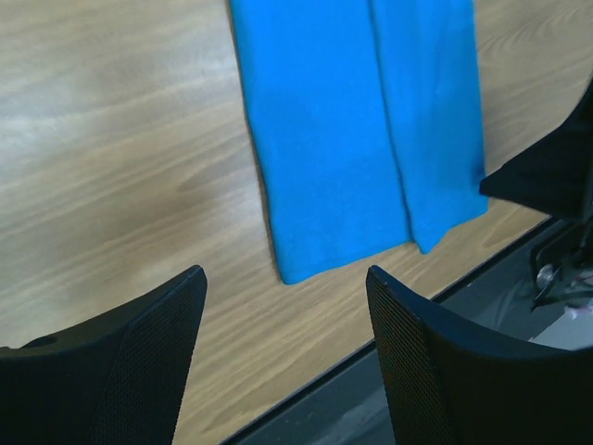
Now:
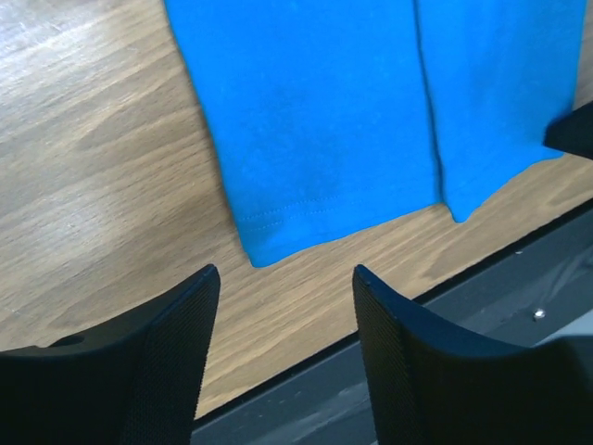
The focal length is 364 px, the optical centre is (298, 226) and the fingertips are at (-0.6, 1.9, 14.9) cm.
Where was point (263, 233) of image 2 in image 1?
[294, 256]
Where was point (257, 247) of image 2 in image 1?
[289, 267]
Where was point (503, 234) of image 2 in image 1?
[456, 268]
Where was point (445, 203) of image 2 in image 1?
[413, 240]
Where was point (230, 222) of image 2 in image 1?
[269, 250]
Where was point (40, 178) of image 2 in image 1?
[149, 210]
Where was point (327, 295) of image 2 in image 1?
[335, 315]
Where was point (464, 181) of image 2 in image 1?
[425, 224]
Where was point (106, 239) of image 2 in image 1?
[184, 258]
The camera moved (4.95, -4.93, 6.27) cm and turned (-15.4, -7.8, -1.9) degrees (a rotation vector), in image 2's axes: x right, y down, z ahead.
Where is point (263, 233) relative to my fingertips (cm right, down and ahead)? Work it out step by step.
Match in image 1: (294, 256)
Lens distortion: small
Without the rotation = (294, 256) rotated by (15.4, 7.8, 1.9) degrees = (345, 158)
Disparity in x = 345 − 263 = 82 px
Pixels from centre = 345 − 298 = 47 px
Depth = (focal length × move right − pixels from centre × move ahead) ÷ disparity = (364 × 4.95 − 47 × 6.27) ÷ 82 = (1801.8 − 294.69) ÷ 82 = 1507.11 ÷ 82 = 18.4 cm
Right of the camera = (x − centre x) × depth ÷ focal length = (263 − 298) × 18.4 ÷ 364 = -1.8 cm
Down from the camera = (y − centre y) × depth ÷ focal length = (233 − 226) × 18.4 ÷ 364 = 0.4 cm
From the fingertips = (right, down, depth) − fingertips = (-1.8, 0.4, 18.4) − (-0.6, 1.9, 14.9) = (-1.2, -1.5, 3.5) cm
Would closing now pinch that exact spot? no
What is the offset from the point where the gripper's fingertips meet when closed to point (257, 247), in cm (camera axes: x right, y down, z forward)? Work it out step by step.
Match in image 1: (289, 267)
Lens distortion: small
Without the rotation = (289, 267) rotated by (15.4, 7.8, 1.9) degrees = (339, 169)
Disparity in x = 339 − 257 = 82 px
Pixels from centre = 339 − 298 = 41 px
Depth = (focal length × move right − pixels from centre × move ahead) ÷ disparity = (364 × 4.95 − 41 × 6.27) ÷ 82 = (1801.8 − 257.07) ÷ 82 = 1544.73 ÷ 82 = 18.8 cm
Right of the camera = (x − centre x) × depth ÷ focal length = (257 − 298) × 18.8 ÷ 364 = -2.1 cm
Down from the camera = (y − centre y) × depth ÷ focal length = (247 − 226) × 18.8 ÷ 364 = 1.1 cm
From the fingertips = (right, down, depth) − fingertips = (-2.1, 1.1, 18.8) − (-0.6, 1.9, 14.9) = (-1.5, -0.8, 3.9) cm
Would closing now pinch that exact spot? no
